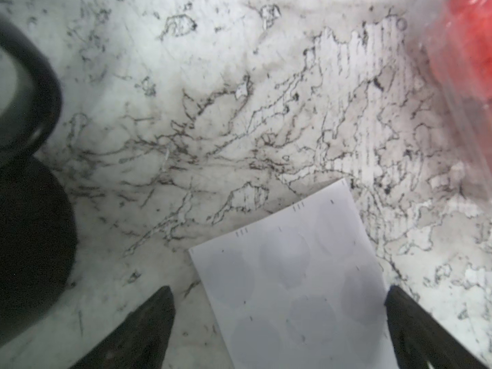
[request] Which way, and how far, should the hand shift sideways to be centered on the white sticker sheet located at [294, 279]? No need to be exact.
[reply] Probably 8 mm right.
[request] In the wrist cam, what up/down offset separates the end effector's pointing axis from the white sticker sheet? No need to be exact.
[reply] 5 mm up.
